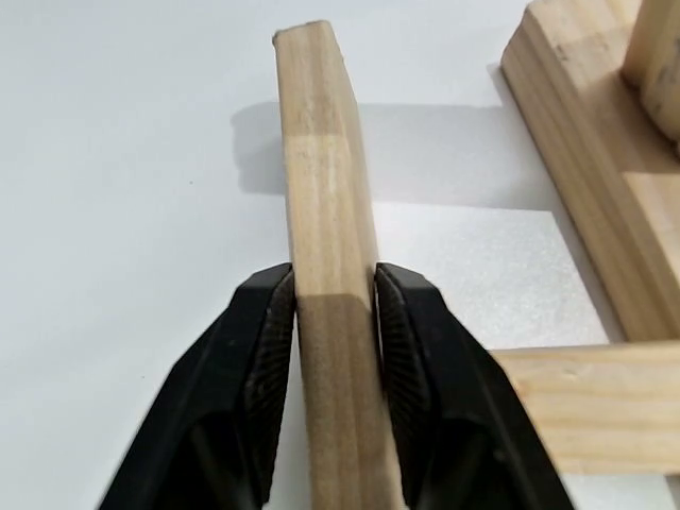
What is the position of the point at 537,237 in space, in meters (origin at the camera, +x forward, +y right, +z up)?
(0.110, 0.068, 0.009)

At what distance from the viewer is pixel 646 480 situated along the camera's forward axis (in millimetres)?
88

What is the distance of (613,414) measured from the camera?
0.257 feet

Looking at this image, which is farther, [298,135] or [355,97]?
[355,97]

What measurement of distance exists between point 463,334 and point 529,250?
2.49 inches

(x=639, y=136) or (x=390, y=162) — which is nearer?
(x=639, y=136)

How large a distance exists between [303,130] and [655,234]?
10.1cm

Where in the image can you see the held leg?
[320, 159]

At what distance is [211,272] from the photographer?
127 millimetres

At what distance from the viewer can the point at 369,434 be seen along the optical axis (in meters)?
0.08

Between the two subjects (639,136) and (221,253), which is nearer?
(639,136)

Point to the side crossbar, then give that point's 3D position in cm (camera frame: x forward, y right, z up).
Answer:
(568, 404), at (8.0, 5.8, -3.5)

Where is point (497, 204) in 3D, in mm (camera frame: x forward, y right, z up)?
(115, 57, 21)

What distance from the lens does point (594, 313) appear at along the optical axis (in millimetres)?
102

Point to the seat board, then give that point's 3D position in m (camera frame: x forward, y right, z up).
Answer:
(590,159), at (0.098, 0.077, 0.031)

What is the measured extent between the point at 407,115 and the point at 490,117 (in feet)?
0.10

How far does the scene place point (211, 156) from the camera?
0.14 m

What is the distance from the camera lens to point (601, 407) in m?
0.08

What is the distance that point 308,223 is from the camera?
0.305 ft

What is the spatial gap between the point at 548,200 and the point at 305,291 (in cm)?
9.2
